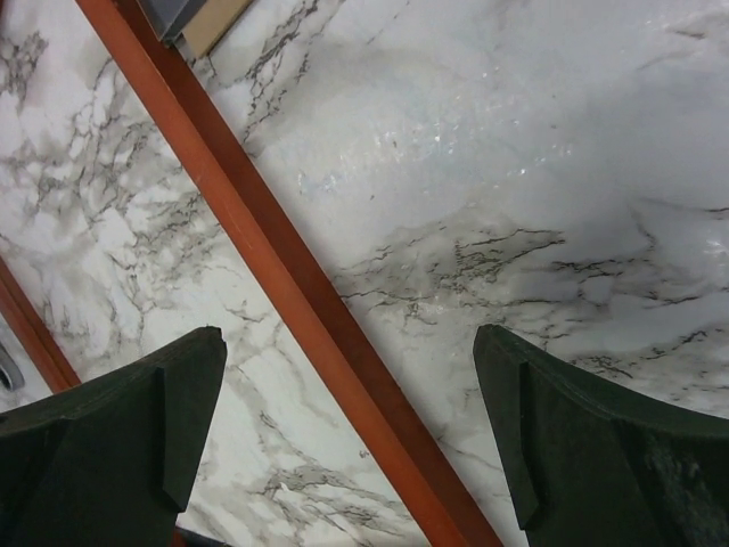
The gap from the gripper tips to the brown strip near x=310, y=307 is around 2.1 inches.
